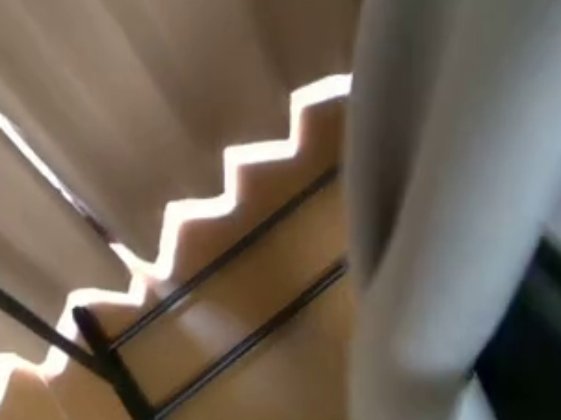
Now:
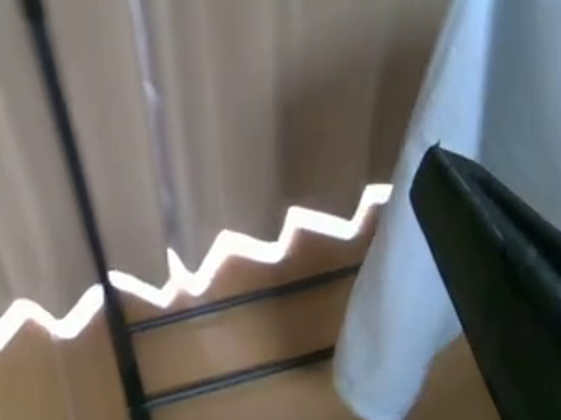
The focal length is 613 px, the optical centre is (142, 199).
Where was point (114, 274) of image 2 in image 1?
[75, 294]
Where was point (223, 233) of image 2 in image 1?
[168, 206]
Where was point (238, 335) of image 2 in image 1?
[219, 308]
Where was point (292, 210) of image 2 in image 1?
[227, 153]
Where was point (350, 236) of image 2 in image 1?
[294, 153]
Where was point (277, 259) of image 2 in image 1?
[232, 207]
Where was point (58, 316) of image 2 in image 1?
[39, 360]
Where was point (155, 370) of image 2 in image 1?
[152, 378]
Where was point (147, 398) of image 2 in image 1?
[155, 410]
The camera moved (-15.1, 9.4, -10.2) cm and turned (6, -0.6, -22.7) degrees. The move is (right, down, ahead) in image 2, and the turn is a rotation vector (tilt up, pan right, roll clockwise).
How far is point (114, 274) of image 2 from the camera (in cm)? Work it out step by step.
In image 1: (75, 294)
Lens distortion: small
Without the rotation = (75, 294) rotated by (-6, 0.6, 22.7) degrees = (35, 326)
Parallax in x = 35 - 114 = -79 px
Pixels from centre = 35 - 142 = -107 px
Depth = (focal length * move right - pixels from centre * move ahead) / parallax = (613 * (-15.1) - (-107) * (-10.2)) / (-79) = (-9256.3 - 1091.4) / (-79) = -10347.7 / (-79) = 131.0 cm
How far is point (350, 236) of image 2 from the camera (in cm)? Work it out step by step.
In image 1: (294, 153)
Lens distortion: small
Without the rotation = (294, 153) rotated by (-6, 0.6, 22.7) degrees = (295, 279)
Parallax in x = 295 - 350 = -55 px
Pixels from centre = 295 - 142 = 153 px
Depth = (focal length * move right - pixels from centre * move ahead) / parallax = (613 * (-15.1) - 153 * (-10.2)) / (-55) = (-9256.3 - (-1560.6)) / (-55) = -7695.7 / (-55) = 139.9 cm
